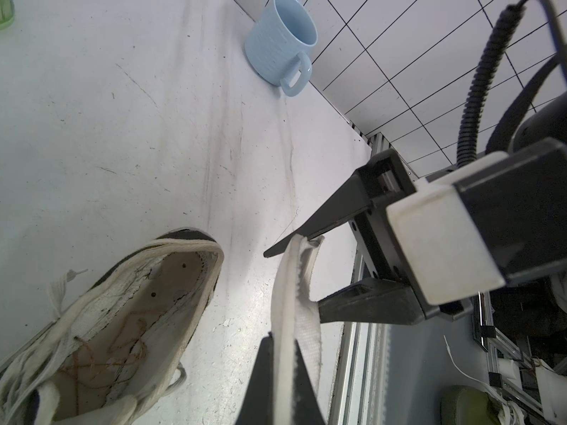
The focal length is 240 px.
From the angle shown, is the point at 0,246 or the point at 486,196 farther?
the point at 0,246

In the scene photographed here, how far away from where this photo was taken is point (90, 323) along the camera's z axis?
186 millimetres

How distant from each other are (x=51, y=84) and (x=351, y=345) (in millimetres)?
479

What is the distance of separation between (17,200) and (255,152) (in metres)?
0.259

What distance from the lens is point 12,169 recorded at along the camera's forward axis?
0.635 feet

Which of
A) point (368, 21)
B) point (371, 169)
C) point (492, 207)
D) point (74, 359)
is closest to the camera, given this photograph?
point (492, 207)

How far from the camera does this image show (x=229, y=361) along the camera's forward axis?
0.263 m

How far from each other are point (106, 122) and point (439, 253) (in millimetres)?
310

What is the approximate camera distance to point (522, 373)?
2.066 feet

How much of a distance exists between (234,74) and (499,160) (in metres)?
0.386

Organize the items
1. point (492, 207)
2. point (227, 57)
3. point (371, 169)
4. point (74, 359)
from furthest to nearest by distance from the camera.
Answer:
point (227, 57) > point (74, 359) > point (371, 169) > point (492, 207)

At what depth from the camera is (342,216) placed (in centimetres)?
14.7

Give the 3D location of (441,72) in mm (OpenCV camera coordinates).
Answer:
(291, -243, 457)

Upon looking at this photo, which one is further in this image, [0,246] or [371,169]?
[0,246]

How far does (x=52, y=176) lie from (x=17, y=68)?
0.103m

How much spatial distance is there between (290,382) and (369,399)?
394 mm

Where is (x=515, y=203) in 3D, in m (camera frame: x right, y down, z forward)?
(0.061, -0.002, 0.066)

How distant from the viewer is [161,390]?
147 millimetres

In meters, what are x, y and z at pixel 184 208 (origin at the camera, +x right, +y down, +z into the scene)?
(-0.116, -0.005, 0.275)

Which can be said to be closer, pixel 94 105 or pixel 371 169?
pixel 371 169

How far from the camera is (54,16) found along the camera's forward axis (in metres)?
0.242

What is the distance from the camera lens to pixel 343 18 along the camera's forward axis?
0.436 meters

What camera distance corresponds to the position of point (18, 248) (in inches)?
7.25
